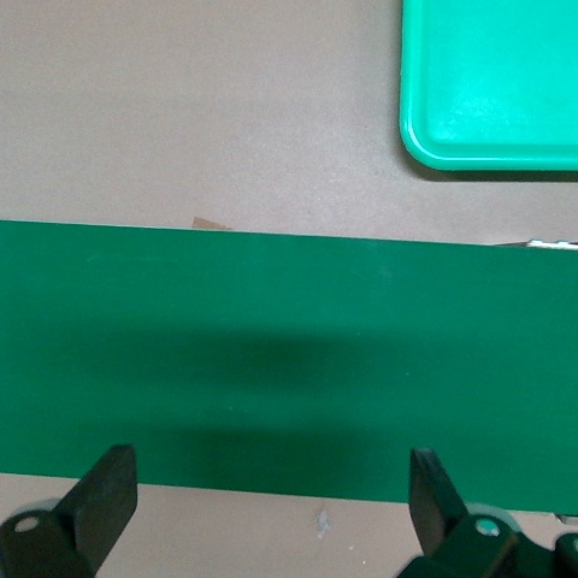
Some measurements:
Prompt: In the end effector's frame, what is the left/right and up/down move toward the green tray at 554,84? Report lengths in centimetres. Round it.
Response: You'd move 18 centimetres right and 18 centimetres up.

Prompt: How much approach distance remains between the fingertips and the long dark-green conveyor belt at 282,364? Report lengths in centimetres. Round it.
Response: 10 centimetres along the approach axis.

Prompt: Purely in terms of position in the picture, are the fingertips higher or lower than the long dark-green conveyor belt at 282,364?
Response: In the picture, the fingertips appear lower than the long dark-green conveyor belt at 282,364.

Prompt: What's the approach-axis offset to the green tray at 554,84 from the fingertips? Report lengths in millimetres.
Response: The green tray at 554,84: 167 millimetres.

